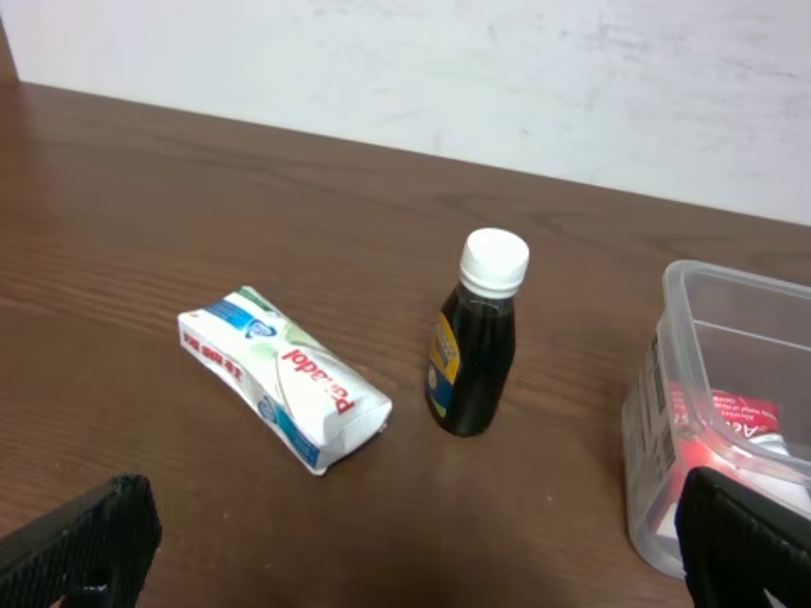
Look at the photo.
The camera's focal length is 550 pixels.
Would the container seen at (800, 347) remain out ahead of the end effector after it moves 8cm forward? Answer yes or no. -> Yes
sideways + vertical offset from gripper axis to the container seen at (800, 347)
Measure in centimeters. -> 21.1cm right, then 7.5cm down
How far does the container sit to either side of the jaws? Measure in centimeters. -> 21.1cm right
